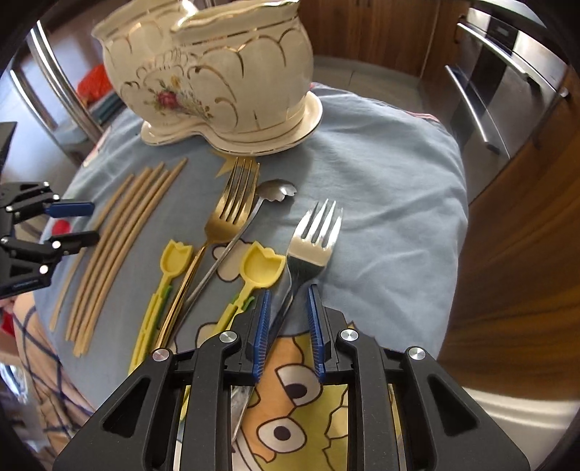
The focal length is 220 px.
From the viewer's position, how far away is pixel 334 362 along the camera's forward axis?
70 millimetres

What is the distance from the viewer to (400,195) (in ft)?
0.47

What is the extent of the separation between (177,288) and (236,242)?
0.05 meters

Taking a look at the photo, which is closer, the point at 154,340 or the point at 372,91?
the point at 154,340

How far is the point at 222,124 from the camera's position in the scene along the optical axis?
129mm

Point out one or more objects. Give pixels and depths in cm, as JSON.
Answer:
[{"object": "small scalloped spoon", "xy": [277, 190], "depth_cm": 14.9}, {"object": "silver fork", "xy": [312, 239], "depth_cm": 12.8}]

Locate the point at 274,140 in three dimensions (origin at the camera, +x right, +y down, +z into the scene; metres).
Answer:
(-0.011, -0.069, 0.145)

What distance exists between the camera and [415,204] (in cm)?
14.0

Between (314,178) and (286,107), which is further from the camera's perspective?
(314,178)

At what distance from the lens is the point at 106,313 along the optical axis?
0.13 m

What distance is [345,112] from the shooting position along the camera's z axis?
0.578 ft

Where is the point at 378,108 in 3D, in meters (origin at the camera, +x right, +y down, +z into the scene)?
(0.084, -0.125, 0.174)

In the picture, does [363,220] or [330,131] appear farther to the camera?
[330,131]

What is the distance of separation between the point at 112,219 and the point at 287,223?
0.16 meters

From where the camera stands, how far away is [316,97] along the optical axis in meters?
0.16

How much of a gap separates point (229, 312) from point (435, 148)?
0.684 ft

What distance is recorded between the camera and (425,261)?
0.13m

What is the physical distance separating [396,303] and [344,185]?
0.285 feet
